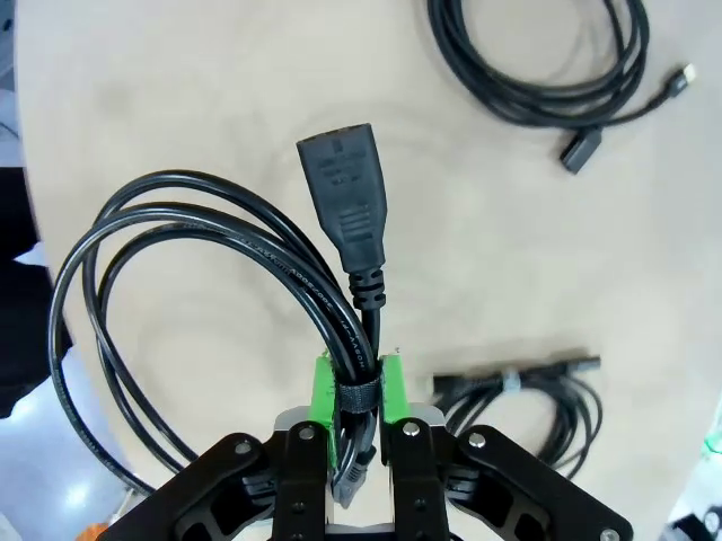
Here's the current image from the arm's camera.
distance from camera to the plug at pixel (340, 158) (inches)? It's about 4.4 in away.
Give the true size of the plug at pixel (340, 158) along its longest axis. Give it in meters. 0.057 m or so.
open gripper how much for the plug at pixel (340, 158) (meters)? My estimate is 0.020 m.
